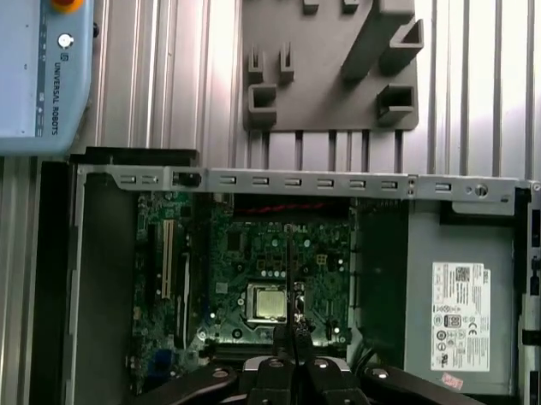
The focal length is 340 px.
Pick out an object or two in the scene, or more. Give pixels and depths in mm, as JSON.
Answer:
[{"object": "grey power-supply box", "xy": [421, 253], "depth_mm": 244}, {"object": "white label", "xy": [460, 317], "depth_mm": 242}, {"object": "pale blue panel", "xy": [41, 73], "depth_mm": 369}]

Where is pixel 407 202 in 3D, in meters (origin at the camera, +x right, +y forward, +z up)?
(0.101, 0.248, 0.000)

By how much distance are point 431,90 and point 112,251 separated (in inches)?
15.61

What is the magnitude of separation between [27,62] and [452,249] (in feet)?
1.508

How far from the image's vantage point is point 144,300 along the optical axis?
37.9 cm

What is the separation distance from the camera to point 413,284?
0.243 m

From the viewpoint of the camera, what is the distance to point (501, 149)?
15.93 inches

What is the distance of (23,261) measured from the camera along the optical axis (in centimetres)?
39.5

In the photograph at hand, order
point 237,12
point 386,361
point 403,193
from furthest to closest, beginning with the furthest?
point 237,12, point 386,361, point 403,193

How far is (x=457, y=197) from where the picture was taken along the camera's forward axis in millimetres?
232

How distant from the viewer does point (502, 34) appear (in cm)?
41.1

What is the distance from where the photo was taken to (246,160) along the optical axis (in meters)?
0.403

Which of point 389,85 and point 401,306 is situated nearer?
point 401,306

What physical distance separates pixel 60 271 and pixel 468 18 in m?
0.506

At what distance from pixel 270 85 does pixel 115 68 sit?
0.642ft

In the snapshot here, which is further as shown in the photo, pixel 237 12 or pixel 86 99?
pixel 237 12

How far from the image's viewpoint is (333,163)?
40.7 centimetres

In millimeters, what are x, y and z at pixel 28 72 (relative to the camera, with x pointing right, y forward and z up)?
(-266, 371, 144)
